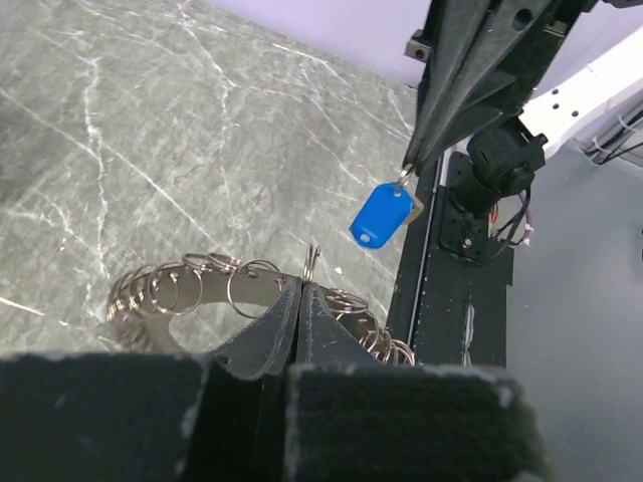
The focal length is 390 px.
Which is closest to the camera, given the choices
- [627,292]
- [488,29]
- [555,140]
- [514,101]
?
[488,29]

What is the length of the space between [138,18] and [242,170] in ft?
1.164

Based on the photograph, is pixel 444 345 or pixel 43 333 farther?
pixel 444 345

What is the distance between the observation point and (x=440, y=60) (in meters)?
0.184

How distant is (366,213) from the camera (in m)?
0.210

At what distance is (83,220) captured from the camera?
437 millimetres

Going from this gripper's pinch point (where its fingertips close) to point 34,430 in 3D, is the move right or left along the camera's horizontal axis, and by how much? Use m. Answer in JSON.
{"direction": "left", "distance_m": 0.016}

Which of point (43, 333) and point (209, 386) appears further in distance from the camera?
point (43, 333)

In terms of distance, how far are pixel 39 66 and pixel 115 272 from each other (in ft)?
1.133

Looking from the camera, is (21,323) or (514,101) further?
(21,323)

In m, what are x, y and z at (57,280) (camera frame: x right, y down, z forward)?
(-0.267, 0.038, 0.396)

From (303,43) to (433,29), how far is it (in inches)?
21.68

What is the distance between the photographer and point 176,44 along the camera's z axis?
630mm

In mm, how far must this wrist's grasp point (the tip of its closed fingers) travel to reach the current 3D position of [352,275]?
337

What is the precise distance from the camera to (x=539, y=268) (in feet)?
1.832

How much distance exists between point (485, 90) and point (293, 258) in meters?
0.314

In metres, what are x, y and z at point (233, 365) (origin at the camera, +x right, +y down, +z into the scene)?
(-0.016, 0.023, 0.073)

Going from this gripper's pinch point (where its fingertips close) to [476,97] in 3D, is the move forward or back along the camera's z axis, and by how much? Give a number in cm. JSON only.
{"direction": "forward", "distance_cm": 4.8}

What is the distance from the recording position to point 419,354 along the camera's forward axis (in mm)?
448

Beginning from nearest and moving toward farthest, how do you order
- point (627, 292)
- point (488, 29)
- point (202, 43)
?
point (488, 29) → point (627, 292) → point (202, 43)

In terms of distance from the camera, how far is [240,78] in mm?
624

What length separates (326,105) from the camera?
2.096 ft

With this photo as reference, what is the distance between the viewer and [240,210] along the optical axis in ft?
1.619

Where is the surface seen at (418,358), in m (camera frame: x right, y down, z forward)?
(0.111, 0.131, 0.445)

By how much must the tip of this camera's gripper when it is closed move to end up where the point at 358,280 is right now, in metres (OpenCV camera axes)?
(0.052, 0.028, 0.332)

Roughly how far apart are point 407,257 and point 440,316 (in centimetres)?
8.8

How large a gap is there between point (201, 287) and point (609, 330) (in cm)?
57.9
